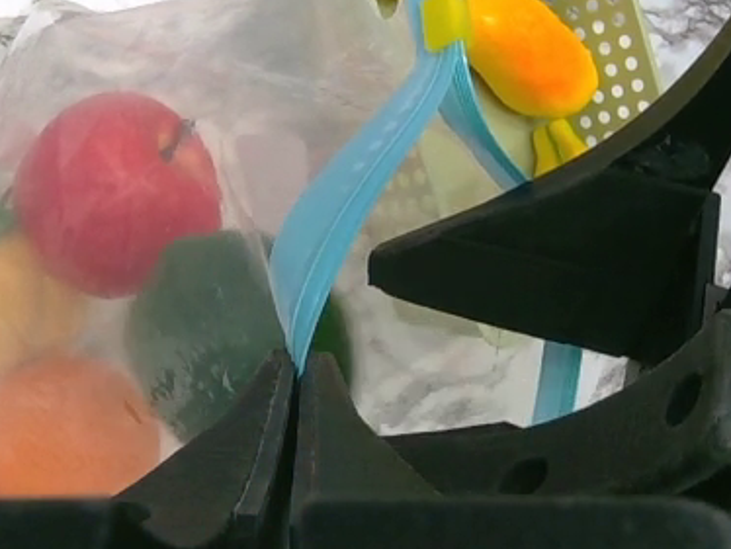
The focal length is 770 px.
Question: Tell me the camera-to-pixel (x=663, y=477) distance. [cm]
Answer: 9.8 cm.

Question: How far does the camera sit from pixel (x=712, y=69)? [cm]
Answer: 16.6 cm.

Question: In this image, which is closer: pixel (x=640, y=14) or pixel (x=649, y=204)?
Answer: Pixel (x=649, y=204).

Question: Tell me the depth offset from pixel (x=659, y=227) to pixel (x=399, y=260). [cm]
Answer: 3.3 cm.

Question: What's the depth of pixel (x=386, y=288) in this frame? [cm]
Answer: 23.3 cm.

